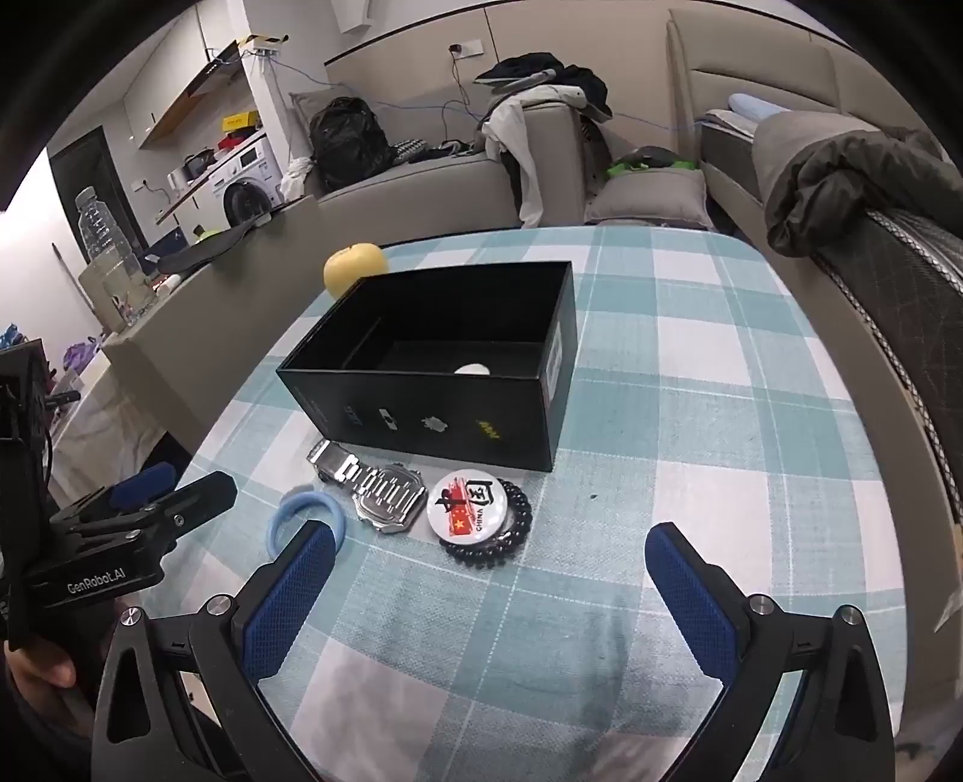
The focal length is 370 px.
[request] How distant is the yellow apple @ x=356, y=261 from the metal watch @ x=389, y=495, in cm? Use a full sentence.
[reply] The metal watch @ x=389, y=495 and the yellow apple @ x=356, y=261 sit about 26.7 cm from each other.
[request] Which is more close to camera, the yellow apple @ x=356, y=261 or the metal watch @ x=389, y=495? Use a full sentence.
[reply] Checking the yellow apple @ x=356, y=261 against the metal watch @ x=389, y=495, the one with less depth is the metal watch.
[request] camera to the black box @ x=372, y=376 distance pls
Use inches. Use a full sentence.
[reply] The z-distance from the camera to the black box @ x=372, y=376 is 7.3 in.
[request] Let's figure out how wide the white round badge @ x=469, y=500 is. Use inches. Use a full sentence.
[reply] The physical width of the white round badge @ x=469, y=500 comes out to 1.7 in.
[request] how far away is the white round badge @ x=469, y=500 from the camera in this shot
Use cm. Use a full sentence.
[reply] From the viewpoint of this photo, the white round badge @ x=469, y=500 is 18.7 cm away.
